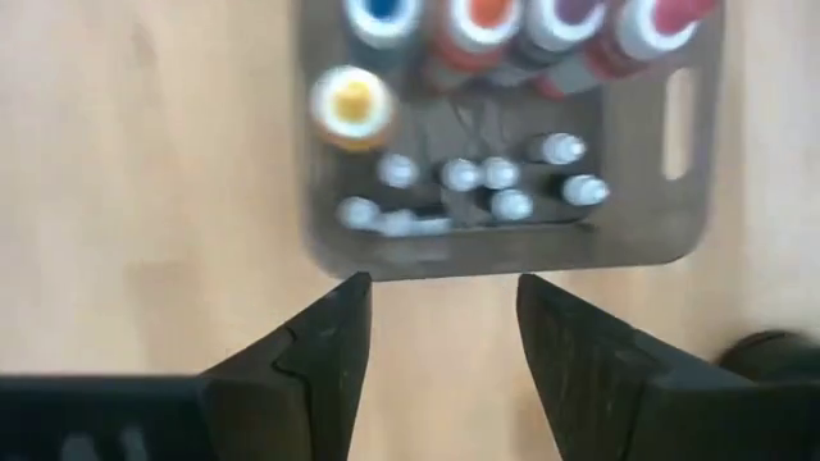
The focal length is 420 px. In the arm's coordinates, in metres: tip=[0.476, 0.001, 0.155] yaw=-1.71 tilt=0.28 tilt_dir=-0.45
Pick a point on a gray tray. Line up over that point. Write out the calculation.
Gray tray: at (687, 210)
Going straight down, the gripper lands at: (404, 236)
Gap right in the picture ≈ 0.205 m
Gap up in the picture ≈ 0.018 m
Picture right, in the arm's axes = (cos(yaw), sin(yaw)) = (cos(-1.71), sin(-1.71)) = (-0.139, -0.990)
Picture up, in the arm's axes = (-sin(yaw), cos(yaw)) = (0.990, -0.139)
Move = gap right × picture right + gap up × picture up = 0.205 × (-0.139, -0.990) + 0.018 × (0.990, -0.139) = (-0.011, -0.205) m
Target = tip + move = (0.476, 0.001) + (-0.011, -0.205) = (0.465, -0.204) m
Length of the move = √((-0.011)² + (-0.205)²) = 0.205 m
Lined up before moving (within 0.02 m)? 0.205 ≥ 0.02, so no
